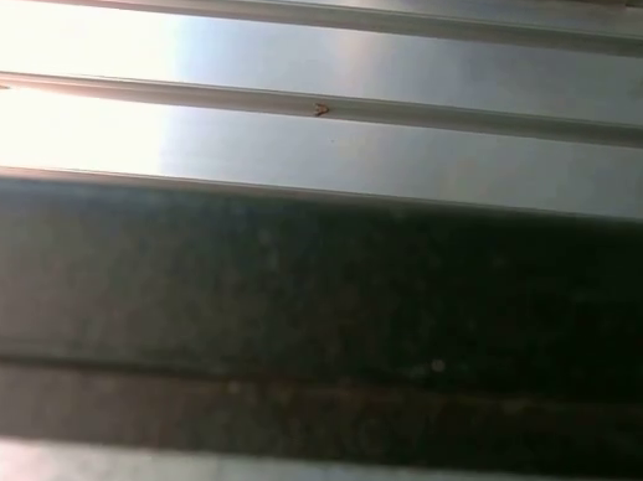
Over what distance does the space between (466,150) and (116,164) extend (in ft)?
0.469

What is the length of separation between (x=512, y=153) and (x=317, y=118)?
3.22 inches

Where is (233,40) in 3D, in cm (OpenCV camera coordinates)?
(-3.7, -8.5, 21.3)

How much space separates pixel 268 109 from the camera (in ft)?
0.683

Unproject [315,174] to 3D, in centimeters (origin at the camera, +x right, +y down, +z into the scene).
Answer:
(-0.2, -2.7, 20.1)

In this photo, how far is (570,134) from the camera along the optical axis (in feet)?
0.672

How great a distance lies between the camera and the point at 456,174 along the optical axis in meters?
0.201

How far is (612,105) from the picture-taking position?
0.672 ft

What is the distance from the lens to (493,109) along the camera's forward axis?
20.6 centimetres

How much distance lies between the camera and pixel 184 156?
0.669 ft

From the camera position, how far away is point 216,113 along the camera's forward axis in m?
0.208

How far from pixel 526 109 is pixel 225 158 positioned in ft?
0.417

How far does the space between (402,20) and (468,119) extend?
0.168ft

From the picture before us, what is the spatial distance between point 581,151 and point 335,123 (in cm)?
10.3

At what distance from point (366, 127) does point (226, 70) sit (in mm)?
64

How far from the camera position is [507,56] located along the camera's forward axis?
0.686 ft

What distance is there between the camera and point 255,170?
20.2 cm

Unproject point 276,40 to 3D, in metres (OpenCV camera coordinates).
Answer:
(-0.019, -0.085, 0.212)
